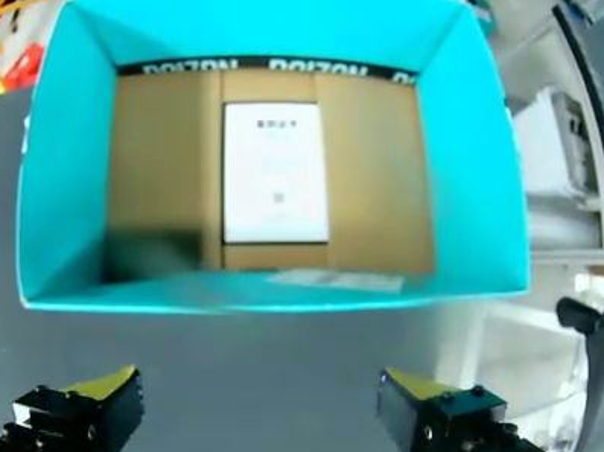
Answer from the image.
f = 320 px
**Question:** Estimate the paper sheet's real width, not how big it looks in the image. A rough figure will do.
**Answer:** 11 centimetres.

**Question:** What is the distance between the camera and the teal box? A rough figure will do.
**Answer:** 28 centimetres.

**Question:** Please give distance of the teal box at (262, 32) from the paper sheet at (274, 171). A rough figure will do.
**Answer:** 16 centimetres.

